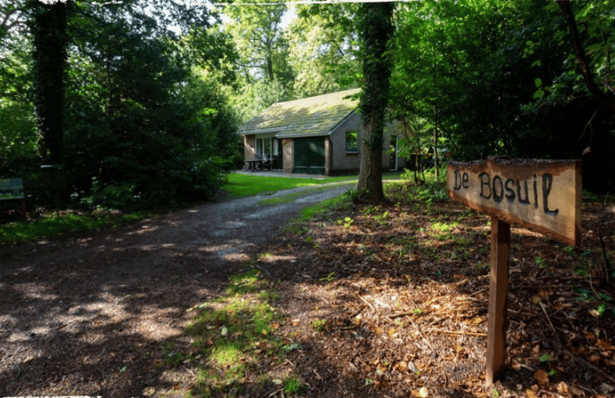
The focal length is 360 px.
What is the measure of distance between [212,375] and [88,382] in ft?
3.42

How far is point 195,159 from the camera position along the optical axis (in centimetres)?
1148

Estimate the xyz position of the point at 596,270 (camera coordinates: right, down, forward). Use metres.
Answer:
(2.66, 0.66, 3.28)

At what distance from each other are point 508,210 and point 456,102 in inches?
239

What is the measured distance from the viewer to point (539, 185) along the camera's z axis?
1.84m

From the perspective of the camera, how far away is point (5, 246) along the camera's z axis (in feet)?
22.9

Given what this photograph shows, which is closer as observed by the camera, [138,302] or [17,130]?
[138,302]

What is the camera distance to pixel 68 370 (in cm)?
312

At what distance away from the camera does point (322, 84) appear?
38.8 metres

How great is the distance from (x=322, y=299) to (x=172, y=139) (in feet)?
27.1

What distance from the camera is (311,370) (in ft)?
9.25

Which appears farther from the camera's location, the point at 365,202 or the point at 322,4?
the point at 322,4

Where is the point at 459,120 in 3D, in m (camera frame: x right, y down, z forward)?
(3.31, -1.70, 7.79)

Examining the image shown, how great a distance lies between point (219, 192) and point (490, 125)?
913cm

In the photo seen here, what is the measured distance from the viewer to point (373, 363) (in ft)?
9.33

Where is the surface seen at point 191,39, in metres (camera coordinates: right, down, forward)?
(-3.80, -5.21, 11.69)

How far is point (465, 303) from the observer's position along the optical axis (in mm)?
3377

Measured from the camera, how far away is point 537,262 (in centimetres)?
390

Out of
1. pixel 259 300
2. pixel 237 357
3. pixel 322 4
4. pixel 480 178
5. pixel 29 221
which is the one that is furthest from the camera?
pixel 322 4

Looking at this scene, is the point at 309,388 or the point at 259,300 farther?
the point at 259,300

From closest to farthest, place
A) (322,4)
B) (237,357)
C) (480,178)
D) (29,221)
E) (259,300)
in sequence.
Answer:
(480,178) < (237,357) < (259,300) < (29,221) < (322,4)

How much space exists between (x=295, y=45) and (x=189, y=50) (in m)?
22.9

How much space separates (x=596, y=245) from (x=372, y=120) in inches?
209
